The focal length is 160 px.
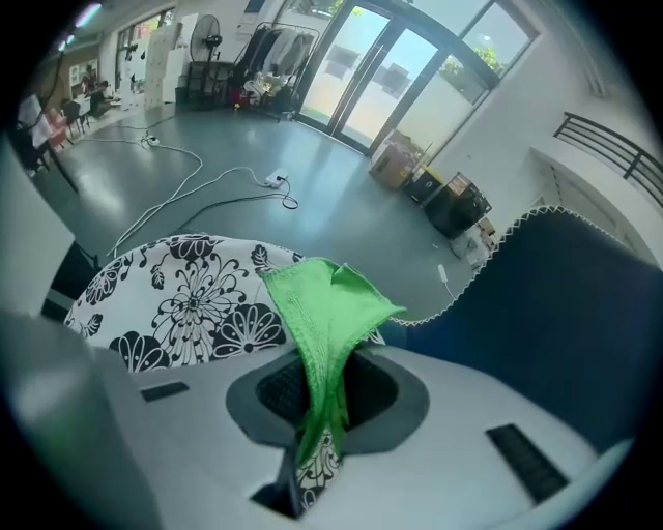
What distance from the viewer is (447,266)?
1.51 meters

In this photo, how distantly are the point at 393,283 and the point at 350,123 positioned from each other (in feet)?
8.84

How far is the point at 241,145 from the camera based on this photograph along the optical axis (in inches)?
40.67

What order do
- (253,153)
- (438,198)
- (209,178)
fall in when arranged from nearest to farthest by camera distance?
(209,178), (253,153), (438,198)

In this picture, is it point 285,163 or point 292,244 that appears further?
point 285,163

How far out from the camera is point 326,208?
1032 mm

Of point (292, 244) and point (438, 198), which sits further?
point (438, 198)

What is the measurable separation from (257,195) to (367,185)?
1.26m

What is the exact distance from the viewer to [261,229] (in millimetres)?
713

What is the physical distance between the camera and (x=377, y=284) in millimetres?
860

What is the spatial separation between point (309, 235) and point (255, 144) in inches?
44.15

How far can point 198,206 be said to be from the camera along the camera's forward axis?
0.61 metres

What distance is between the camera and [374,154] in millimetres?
2172

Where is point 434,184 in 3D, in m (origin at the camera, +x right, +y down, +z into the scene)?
(1.580, -1.186, 1.971)

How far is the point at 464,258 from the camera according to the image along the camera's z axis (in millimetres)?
2173

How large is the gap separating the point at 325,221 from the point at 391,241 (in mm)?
569

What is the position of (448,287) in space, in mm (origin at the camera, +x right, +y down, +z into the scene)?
(1118, 236, 1272)

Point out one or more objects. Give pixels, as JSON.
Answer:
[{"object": "seat", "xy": [175, 301]}, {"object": "cloth", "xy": [325, 310]}]
